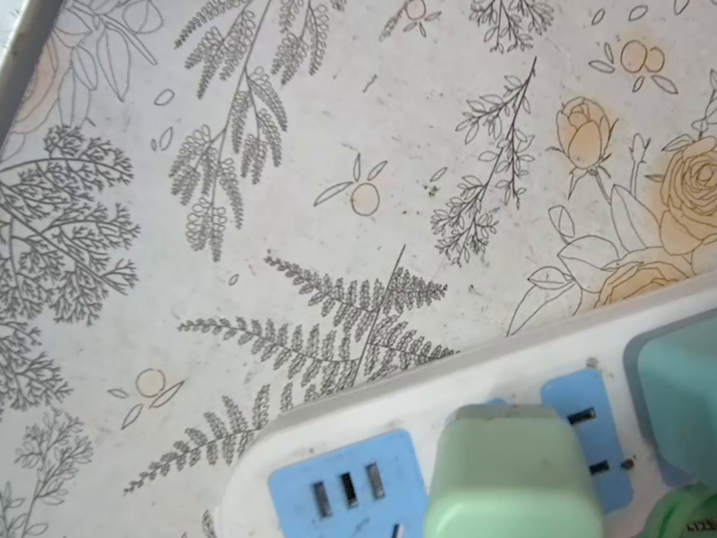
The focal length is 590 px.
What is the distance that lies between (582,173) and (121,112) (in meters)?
0.127

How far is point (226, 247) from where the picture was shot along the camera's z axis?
17.6 centimetres

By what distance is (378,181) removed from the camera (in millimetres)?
170

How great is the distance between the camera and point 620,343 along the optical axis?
0.421 ft

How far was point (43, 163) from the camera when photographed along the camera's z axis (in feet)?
0.599

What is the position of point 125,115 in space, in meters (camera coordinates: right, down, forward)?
(-0.059, -0.038, 0.180)

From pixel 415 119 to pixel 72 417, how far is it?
4.67 inches

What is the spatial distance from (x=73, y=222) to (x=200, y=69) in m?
0.051

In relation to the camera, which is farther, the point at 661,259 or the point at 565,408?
the point at 661,259

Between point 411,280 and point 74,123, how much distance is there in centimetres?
9.6

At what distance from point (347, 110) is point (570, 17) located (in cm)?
6.9

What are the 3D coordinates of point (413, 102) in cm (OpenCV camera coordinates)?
(1.7, -4.4, 16.9)

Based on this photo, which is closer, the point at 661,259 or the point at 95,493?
the point at 661,259

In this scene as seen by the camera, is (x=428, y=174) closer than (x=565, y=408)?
No

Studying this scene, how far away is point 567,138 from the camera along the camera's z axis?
0.532ft

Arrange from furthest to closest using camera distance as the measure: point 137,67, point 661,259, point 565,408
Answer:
1. point 137,67
2. point 661,259
3. point 565,408

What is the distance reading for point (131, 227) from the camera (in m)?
0.179

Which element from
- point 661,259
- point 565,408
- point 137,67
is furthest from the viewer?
point 137,67

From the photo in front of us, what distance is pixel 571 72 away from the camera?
162 mm

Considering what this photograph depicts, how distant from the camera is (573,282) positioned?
0.162 metres

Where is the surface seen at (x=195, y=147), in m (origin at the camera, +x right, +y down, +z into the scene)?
(-0.041, -0.031, 0.177)

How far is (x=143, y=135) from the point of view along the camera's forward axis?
17.9 centimetres

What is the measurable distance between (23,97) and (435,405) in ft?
0.437
